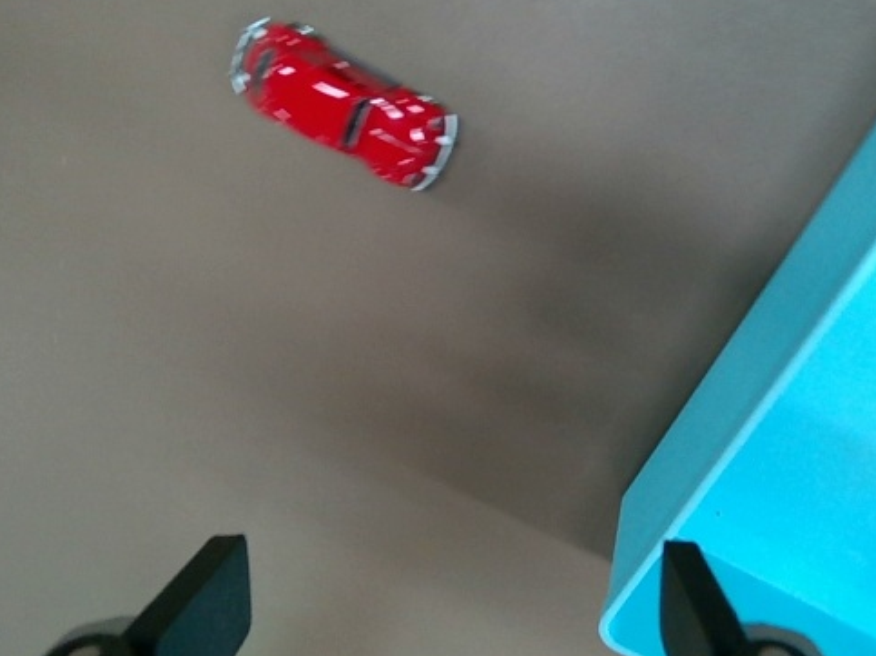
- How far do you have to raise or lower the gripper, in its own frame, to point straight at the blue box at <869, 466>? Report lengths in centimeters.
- Down by 5.9 cm
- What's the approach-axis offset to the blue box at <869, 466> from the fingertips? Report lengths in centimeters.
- Roughly 22.1 cm
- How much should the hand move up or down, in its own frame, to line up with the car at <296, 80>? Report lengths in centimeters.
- Up by 14.5 cm
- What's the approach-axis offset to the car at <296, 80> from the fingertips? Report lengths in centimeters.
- Roughly 19.2 cm
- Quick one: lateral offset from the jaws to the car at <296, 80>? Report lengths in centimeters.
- Left by 8.9 cm
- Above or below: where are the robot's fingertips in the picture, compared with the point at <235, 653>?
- Above
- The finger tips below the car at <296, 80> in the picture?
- Yes
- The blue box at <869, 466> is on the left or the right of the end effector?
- Right
